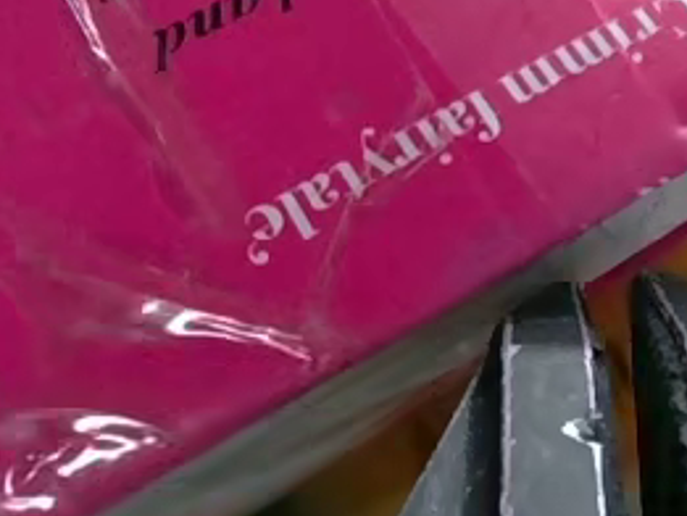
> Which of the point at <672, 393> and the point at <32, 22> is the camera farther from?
point at <32, 22>
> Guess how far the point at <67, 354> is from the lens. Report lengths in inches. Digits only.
3.5
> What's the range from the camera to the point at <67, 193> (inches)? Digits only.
3.7
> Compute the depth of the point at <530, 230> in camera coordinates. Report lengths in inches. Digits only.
3.4
